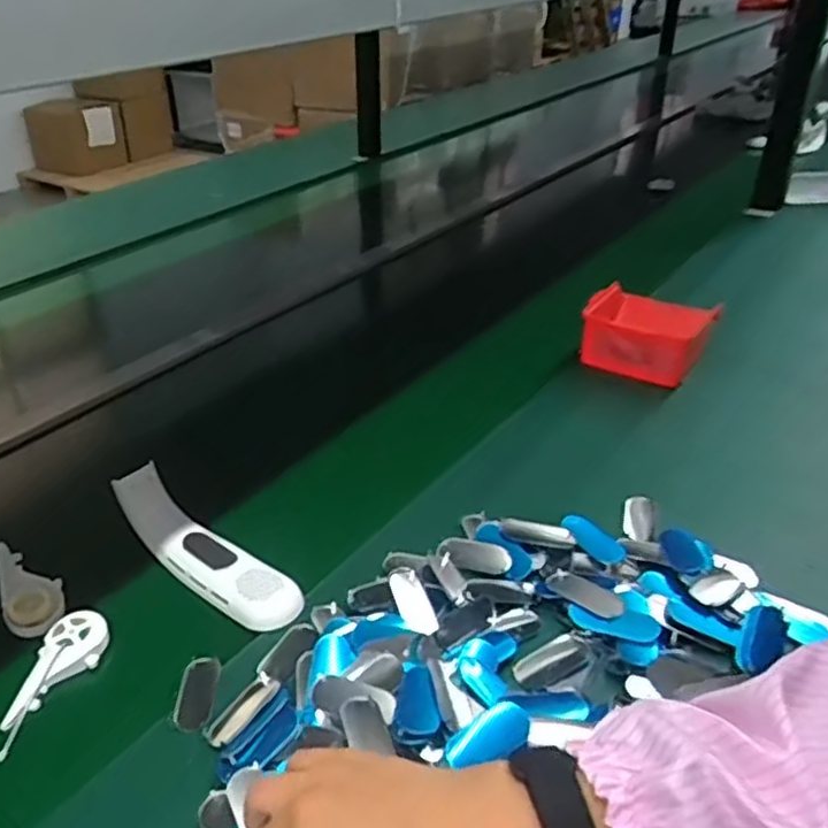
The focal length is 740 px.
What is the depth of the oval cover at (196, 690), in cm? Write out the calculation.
Edges: (205, 656), (188, 732)
Physical span ≈ 5.4 cm
Apparent span = sqrt((205 - 188)^2 + (732 - 656)^2) = 78 px
Depth = focal length * physical span / apparent span = 740 * 5.4 / 78 = 51.2 cm
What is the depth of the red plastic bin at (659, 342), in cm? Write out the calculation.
Edges: (581, 315), (705, 345)
Physical span ≈ 14.9 cm
Apparent span = sqrt((705 - 581)^2 + (345 - 315)^2) = 128 px
Depth = focal length * physical span / apparent span = 740 * 14.9 / 128 = 86.1 cm
